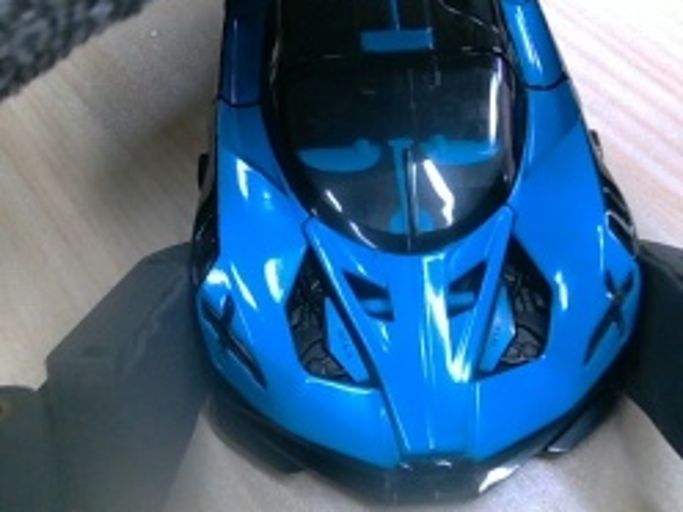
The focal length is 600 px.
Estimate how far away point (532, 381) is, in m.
0.077
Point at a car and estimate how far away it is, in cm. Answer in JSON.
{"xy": [414, 265], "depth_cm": 7.9}
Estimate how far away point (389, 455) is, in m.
0.078
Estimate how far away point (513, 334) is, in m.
0.077
